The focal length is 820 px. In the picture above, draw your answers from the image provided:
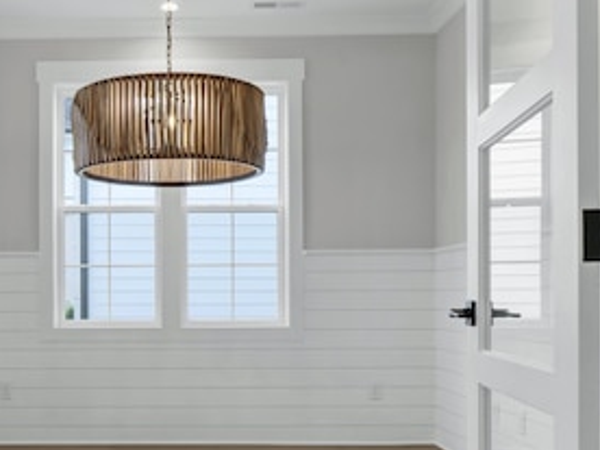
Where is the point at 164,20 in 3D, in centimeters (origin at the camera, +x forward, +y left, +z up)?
(508, 85, 127)

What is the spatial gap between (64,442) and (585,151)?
418cm

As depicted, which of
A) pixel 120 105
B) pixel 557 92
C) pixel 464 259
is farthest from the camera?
pixel 464 259

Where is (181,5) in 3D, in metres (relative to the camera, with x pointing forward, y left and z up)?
(4.82, 0.70, 1.29)

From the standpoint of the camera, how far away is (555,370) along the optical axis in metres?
1.56

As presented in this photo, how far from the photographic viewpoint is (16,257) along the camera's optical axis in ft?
16.2

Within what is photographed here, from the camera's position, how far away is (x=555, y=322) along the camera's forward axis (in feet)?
5.07

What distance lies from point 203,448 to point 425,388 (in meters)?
1.43

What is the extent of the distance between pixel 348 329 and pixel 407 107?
1432 mm

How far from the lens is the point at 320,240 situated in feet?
17.2

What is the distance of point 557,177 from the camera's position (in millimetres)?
1571

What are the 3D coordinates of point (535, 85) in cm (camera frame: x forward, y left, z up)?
(170, -45, 27)

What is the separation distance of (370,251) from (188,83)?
8.21 feet

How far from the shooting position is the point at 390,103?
5323 millimetres

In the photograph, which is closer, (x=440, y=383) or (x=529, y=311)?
(x=529, y=311)

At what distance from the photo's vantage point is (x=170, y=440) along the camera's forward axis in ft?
16.3

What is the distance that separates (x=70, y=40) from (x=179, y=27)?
691 mm

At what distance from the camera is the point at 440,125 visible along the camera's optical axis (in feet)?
17.2

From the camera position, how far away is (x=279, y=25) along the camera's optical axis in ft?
17.0

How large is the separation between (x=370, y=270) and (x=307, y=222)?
1.61 ft

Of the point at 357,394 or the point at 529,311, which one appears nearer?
the point at 529,311

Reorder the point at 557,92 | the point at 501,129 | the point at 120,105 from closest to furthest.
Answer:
the point at 557,92 < the point at 501,129 < the point at 120,105
